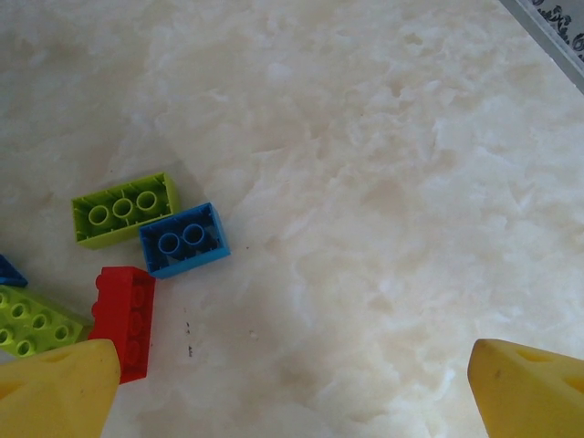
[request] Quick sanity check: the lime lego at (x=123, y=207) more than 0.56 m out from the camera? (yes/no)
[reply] no
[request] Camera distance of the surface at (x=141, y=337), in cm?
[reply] 21.5 cm
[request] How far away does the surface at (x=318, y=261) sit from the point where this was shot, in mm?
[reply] 233 mm
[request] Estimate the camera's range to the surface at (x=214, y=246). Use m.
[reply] 0.228 m
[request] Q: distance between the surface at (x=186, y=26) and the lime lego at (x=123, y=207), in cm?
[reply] 16.8 cm
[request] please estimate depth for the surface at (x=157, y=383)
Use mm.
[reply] 217 mm
